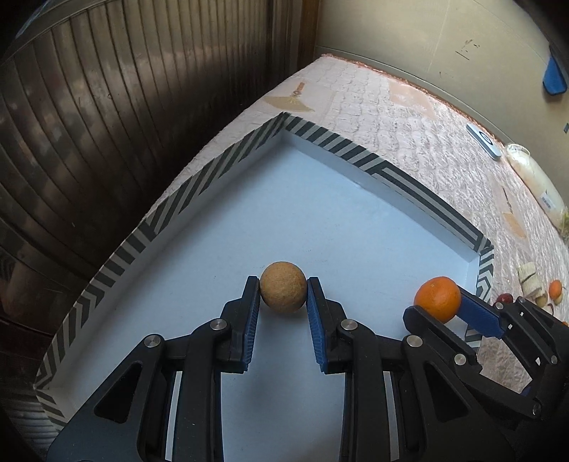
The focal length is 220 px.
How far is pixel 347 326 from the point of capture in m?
0.077

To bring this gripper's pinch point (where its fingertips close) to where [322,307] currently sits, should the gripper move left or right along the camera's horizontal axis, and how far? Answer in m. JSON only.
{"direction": "right", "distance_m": 0.018}

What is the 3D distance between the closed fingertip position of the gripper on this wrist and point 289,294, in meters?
0.024

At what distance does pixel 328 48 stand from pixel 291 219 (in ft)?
2.301

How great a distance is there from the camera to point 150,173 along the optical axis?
0.905 feet

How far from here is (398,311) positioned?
131 millimetres

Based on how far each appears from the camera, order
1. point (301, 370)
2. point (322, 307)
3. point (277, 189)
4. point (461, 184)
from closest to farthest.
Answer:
1. point (322, 307)
2. point (301, 370)
3. point (277, 189)
4. point (461, 184)

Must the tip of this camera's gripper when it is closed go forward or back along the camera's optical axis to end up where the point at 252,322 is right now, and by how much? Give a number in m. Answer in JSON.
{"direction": "back", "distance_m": 0.041}

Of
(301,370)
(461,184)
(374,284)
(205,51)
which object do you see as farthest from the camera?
(205,51)

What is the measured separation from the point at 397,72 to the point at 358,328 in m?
0.761

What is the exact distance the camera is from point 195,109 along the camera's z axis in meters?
0.303

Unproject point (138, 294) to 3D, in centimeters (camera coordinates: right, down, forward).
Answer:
(-10.0, 4.4, 12.5)

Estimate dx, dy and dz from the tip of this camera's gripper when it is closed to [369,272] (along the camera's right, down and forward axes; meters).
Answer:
(0.063, -0.007, 0.014)

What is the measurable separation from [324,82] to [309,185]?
0.255m

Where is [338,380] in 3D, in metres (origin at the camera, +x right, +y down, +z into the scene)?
(0.035, 0.090, 0.109)

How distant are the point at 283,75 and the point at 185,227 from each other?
0.598m

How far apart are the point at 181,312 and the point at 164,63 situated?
300 mm

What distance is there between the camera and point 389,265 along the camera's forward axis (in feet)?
0.484

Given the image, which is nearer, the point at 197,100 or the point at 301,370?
the point at 301,370

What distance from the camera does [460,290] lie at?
0.101 metres

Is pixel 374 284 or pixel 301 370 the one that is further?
pixel 374 284

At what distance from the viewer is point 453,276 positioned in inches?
5.67

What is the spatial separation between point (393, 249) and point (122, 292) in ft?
0.667

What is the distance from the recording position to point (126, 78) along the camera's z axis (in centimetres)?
15.6

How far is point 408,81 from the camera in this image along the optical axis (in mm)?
394

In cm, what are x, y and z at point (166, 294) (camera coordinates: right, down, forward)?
(-7.6, 4.1, 12.8)

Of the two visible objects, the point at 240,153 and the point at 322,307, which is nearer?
the point at 322,307
